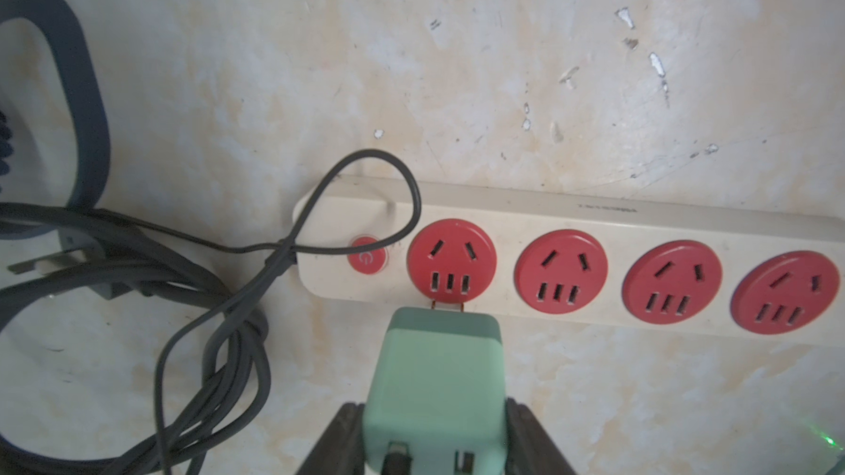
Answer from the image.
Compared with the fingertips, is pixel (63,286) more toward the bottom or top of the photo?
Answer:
top
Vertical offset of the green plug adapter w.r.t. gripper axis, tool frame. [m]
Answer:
up: 0.011
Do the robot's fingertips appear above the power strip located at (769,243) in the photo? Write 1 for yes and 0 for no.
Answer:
0
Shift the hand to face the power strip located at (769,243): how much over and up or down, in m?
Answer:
right: 0.135; up: 0.029
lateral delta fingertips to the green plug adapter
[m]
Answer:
right: 0.003
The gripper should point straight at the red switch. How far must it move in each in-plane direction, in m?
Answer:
left: 0.023; up: 0.017
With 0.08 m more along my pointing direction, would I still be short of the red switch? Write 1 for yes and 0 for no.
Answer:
0
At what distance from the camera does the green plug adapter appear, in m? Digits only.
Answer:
0.084
